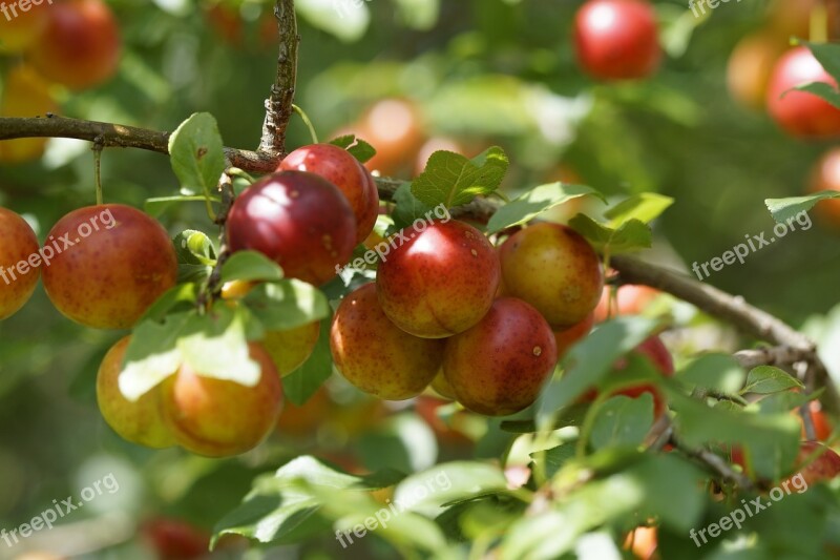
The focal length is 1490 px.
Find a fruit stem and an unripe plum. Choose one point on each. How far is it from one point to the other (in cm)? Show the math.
Fruit stem: at (98, 170), depth ≈ 32.7 cm
Unripe plum: at (107, 265), depth ≈ 31.0 cm
Offset in the image plane ≈ 2.2 cm
Depth offset = 32.7 - 31.0 = 1.7 cm
Distance = √(offset in the image plane² + depth offset²) = √(2.2² + 1.7²) = 2.8 cm
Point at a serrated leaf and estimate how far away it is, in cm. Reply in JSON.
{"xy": [537, 204], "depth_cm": 34.3}
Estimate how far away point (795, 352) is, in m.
0.40
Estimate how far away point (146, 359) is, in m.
0.28
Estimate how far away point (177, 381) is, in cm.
29.1
